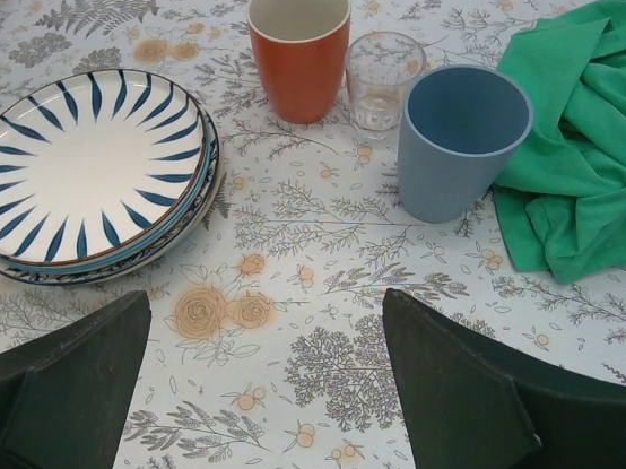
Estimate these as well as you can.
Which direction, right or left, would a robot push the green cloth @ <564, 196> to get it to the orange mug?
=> left
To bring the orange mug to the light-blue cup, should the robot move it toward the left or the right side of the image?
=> right
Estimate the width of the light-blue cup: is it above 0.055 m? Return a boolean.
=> True
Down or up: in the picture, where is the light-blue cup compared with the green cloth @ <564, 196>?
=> up
